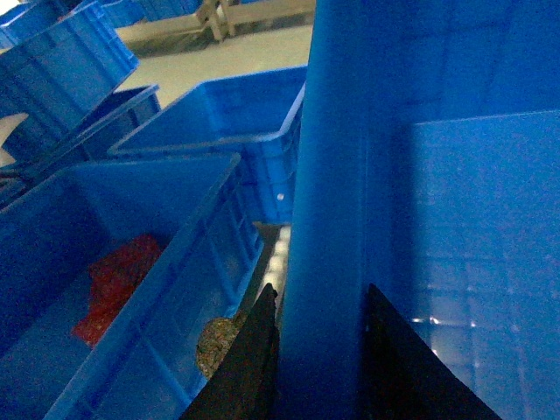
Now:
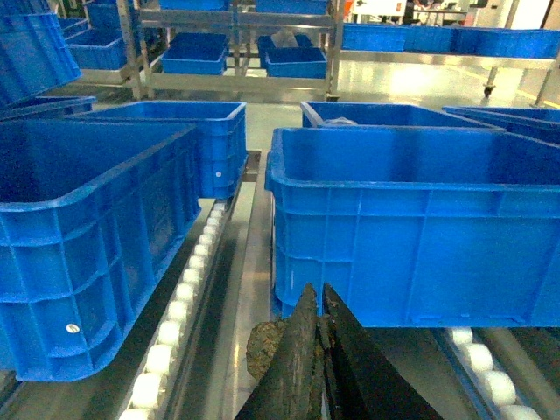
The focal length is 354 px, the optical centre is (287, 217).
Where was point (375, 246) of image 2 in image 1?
out of view
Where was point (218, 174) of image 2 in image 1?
[280, 197]
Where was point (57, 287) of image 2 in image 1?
out of view
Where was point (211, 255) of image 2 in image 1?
hidden
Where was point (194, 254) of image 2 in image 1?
hidden
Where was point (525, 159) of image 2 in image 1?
out of view
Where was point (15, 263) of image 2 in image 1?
out of view
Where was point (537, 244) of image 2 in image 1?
out of view
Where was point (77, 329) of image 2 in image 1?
out of view
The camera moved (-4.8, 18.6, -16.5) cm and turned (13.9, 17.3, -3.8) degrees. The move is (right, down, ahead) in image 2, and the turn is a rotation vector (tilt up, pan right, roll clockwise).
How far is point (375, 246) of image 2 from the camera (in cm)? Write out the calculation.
Same point in image 1: out of view, so can't triangulate
Depth by eye ≈ 33.3 cm
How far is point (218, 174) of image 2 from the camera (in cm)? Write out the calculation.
Same point in image 1: (280, 197)
Lens distortion: small
With the camera's turn undone = (280, 197) rotated by (-13.9, -17.3, 3.8) degrees = (166, 281)
Parallax in y = 281 - 174 = 107 px
Pixels from centre = 281 - 217 = 64 px
Depth = (focal length × move down - pixels from centre × move ahead) / parallax = (354 × 18.6 - 64 × (-16.5)) / 107 = (6584.4 - (-1056)) / 107 = 7640.4 / 107 = 71.4 cm
